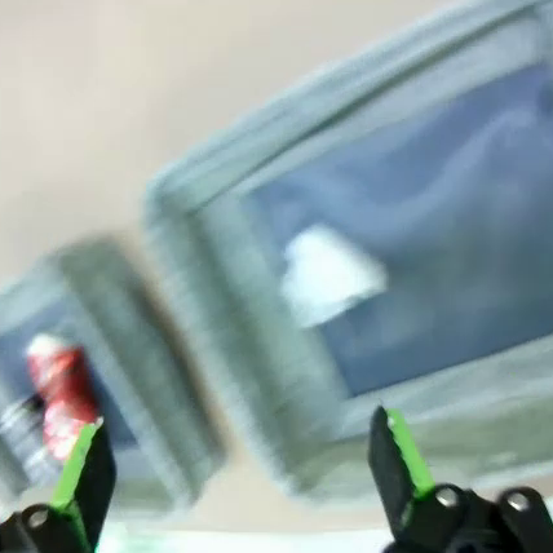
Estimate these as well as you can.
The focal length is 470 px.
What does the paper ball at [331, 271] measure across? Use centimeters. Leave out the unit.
5.8

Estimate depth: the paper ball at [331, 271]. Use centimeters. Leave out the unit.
28.5

